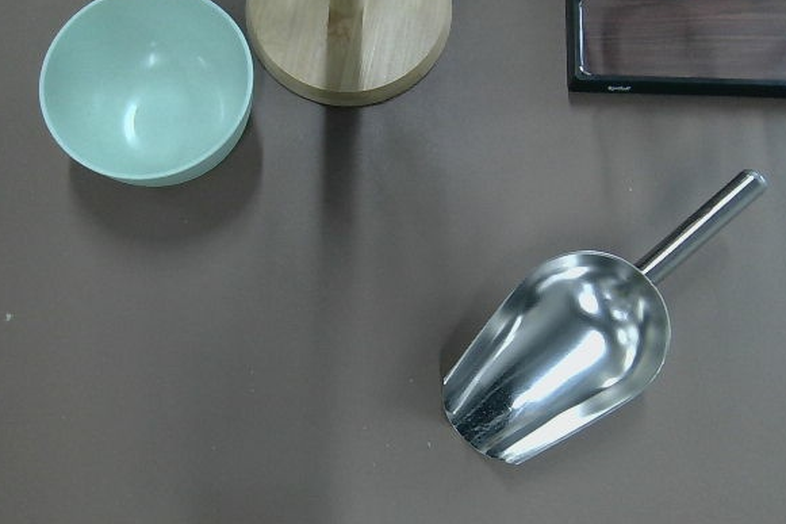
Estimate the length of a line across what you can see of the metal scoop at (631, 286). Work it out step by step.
Real size: about 24.0 cm
Opposite edges: (472, 446), (747, 171)
Size in the image = sqrt((747 - 472)^2 + (446 - 171)^2) = 389 px
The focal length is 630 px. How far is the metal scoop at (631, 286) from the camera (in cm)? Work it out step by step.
Depth = focal length * real size / size in the image = 630 * 24.0 / 389 = 38.9 cm
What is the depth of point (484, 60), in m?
0.461
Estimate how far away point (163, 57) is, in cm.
44.3
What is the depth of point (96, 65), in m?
0.423
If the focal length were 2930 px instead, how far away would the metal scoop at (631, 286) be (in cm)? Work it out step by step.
Depth = focal length * real size / size in the image = 2930 * 24.0 / 389 = 180.8 cm
